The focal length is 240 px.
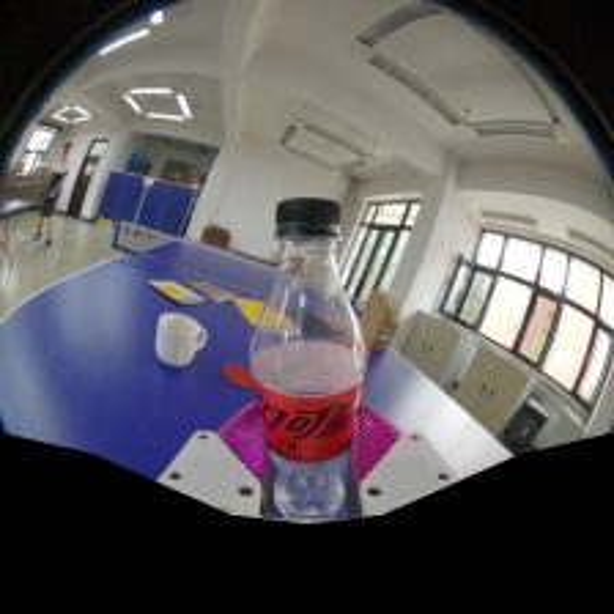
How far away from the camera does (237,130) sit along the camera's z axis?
4.008m

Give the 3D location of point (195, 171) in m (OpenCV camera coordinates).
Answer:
(-3.263, -3.954, 5.641)

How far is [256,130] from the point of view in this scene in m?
4.799

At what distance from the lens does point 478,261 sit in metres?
3.647

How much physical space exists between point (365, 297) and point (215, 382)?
16.616 feet

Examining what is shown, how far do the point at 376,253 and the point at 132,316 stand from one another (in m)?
5.327

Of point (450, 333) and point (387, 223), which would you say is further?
point (387, 223)

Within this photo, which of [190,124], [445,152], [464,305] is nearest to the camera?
[445,152]

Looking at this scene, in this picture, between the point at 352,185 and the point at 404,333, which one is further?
the point at 352,185

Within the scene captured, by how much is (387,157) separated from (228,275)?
15.187 ft

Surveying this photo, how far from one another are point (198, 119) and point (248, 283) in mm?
6472

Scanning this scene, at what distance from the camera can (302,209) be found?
10.4 centimetres

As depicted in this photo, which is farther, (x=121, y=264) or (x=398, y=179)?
(x=398, y=179)

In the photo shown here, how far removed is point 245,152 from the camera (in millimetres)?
5303

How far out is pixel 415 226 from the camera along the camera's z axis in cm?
346.5

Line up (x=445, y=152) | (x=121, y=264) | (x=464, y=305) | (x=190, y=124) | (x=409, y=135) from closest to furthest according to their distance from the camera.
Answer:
1. (x=121, y=264)
2. (x=409, y=135)
3. (x=445, y=152)
4. (x=464, y=305)
5. (x=190, y=124)

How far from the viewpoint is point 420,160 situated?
2.774m

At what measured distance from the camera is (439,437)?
1.674 feet

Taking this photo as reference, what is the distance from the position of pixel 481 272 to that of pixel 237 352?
4.550 m

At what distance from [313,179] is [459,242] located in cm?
441.9

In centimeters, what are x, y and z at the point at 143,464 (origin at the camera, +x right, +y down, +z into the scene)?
(-21.1, 20.5, 19.6)

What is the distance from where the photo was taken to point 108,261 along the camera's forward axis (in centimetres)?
76.4

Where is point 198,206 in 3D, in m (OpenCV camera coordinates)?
(-2.794, -2.555, 5.341)
